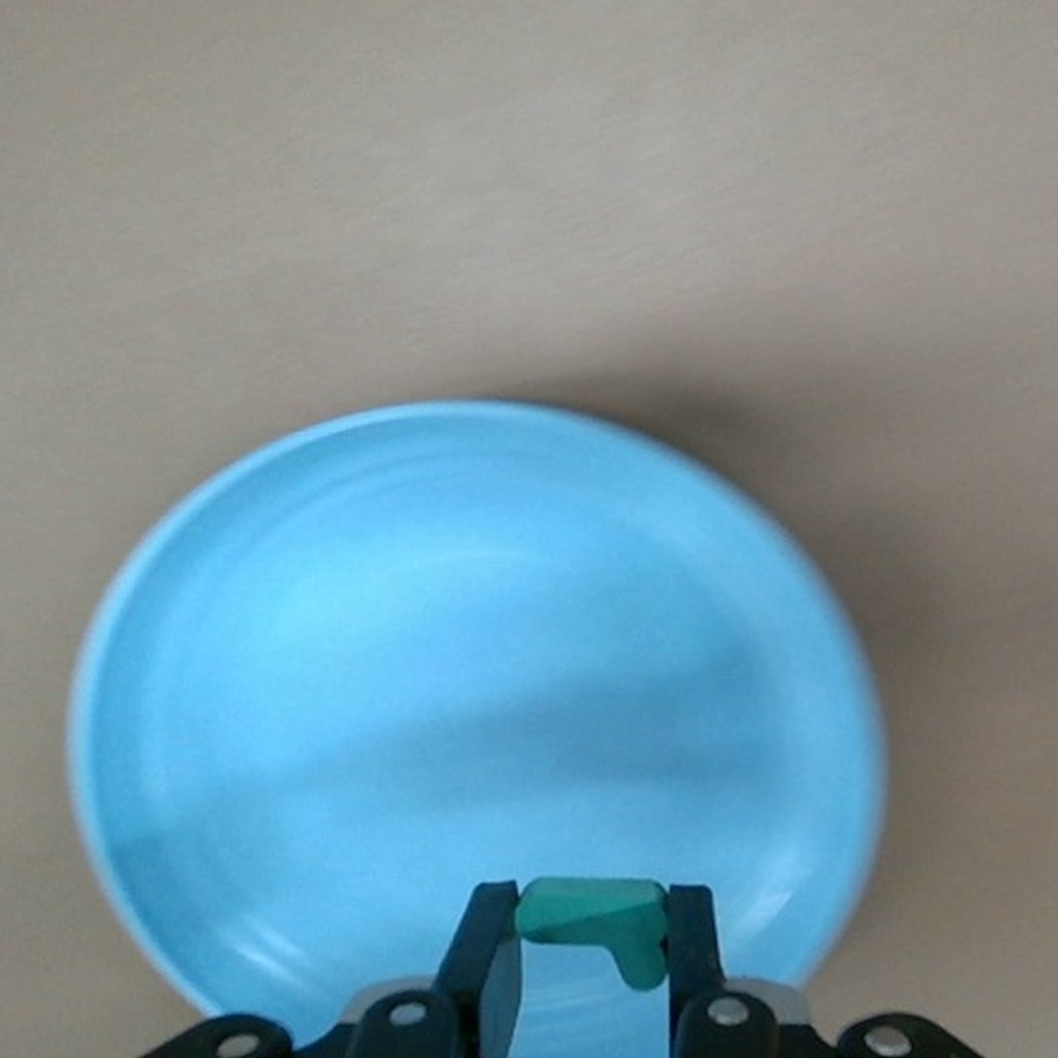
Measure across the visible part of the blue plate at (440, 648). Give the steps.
Physical size ≈ 19.2 cm
Opposite edges: (72, 757), (862, 661)
Size in pixels = √((862 − 72)² + (757 − 661)²) = 796 px
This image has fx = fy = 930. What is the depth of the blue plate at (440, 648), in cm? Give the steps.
Distance = focal length × physical size ÷ size in pixels = 930 × 19.2 ÷ 796 = 22.4 cm
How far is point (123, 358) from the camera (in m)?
0.221
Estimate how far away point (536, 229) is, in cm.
21.6
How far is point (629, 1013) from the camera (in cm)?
26.3
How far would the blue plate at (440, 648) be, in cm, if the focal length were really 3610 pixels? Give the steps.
Distance = focal length × physical size ÷ size in pixels = 3610 × 19.2 ÷ 796 = 87.1 cm
